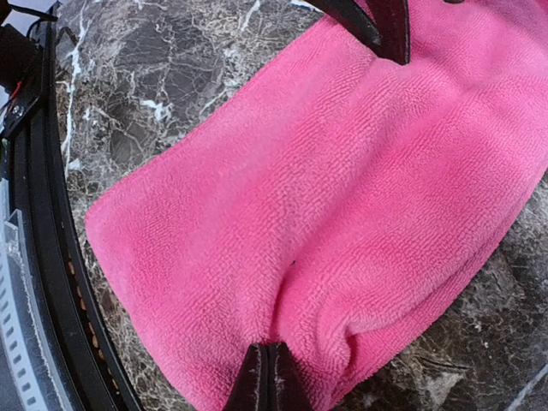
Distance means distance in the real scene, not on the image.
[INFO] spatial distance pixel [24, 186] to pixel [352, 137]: 25 centimetres
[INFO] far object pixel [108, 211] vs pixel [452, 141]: pixel [108, 211]
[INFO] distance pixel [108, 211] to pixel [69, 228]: 6 centimetres
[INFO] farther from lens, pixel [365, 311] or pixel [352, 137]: pixel [352, 137]
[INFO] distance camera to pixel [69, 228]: 16 centimetres
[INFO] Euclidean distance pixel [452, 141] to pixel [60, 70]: 32 centimetres
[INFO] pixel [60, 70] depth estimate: 22 centimetres
